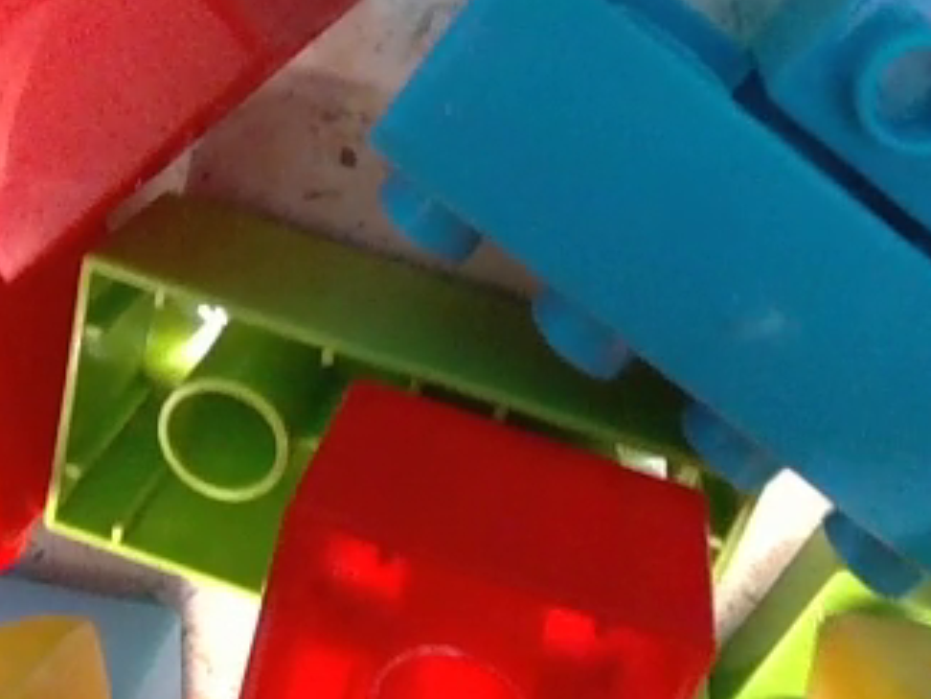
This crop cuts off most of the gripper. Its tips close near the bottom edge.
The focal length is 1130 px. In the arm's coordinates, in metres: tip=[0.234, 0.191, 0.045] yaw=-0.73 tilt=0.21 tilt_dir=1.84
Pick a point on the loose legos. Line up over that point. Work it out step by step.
Loose legos: pixel (754, 243)
Where the gripper would land: (454, 671)
Error right in the image ≈ 0.021 m
Error up in the image ≈ 0.038 m
Image right, in the arm's axes = (cos(yaw), sin(yaw)) = (cos(-0.73), sin(-0.73)) = (0.745, -0.667)
Image up, in the arm's axes = (-sin(yaw), cos(yaw)) = (0.667, 0.745)
Move = error right × image right + error up × image up = 0.021 × (0.745, -0.667) + 0.038 × (0.667, 0.745) = (0.041, 0.014) m
Target = tip + move = (0.234, 0.191) + (0.041, 0.014) = (0.275, 0.205) m
Length of the move = √(0.041² + 0.014²) = 0.043 m
Lined up to begin with (within 0.02 m)? 0.043 ≥ 0.02, so no
